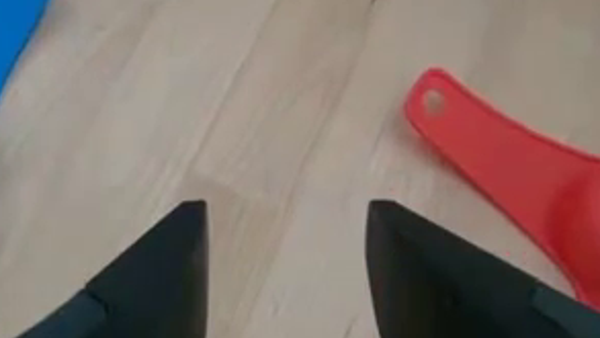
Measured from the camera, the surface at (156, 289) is 2.9 inches away.
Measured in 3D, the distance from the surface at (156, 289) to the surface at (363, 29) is 9.7 inches.
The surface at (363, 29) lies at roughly 12.0 inches from the camera.
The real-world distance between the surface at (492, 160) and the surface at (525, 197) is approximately 0.8 inches.
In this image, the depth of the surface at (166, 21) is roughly 11.7 inches.
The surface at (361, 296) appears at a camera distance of 10.4 inches.
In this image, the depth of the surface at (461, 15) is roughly 12.3 inches.
